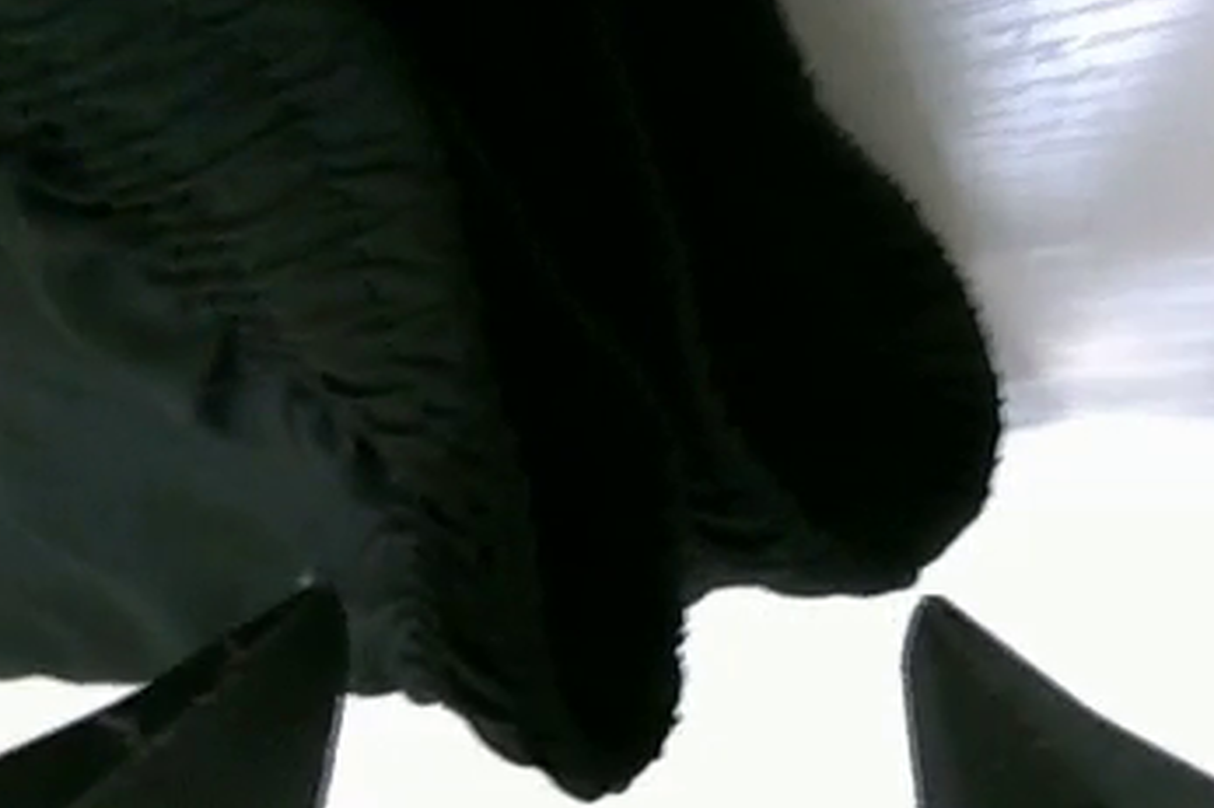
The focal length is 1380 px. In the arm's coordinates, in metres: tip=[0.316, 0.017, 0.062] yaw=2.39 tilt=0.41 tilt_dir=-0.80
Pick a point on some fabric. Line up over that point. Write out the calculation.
Fabric: at (120, 201)
Where the gripper would land: (636, 592)
Error right in the image ≈ -0.074 m
Error up in the image ≈ 0.021 m
Image right, in the arm's axes = (cos(yaw), sin(yaw)) = (cos(2.39), sin(2.39)) = (-0.731, 0.683)
Image up, in the arm's axes = (-sin(yaw), cos(yaw)) = (-0.683, -0.731)
Move = error right * image right + error up * image up = -0.074 * (-0.731, 0.683) + 0.021 * (-0.683, -0.731) = (0.040, -0.066) m
New position = tip + move = (0.316, 0.017) + (0.040, -0.066) = (0.356, -0.049) m
Length of the move = sqrt(0.040^2 + (-0.066)^2) = 0.077 m
Lined up before the move (within 0.02 m)? 0.077 >= 0.02, so no
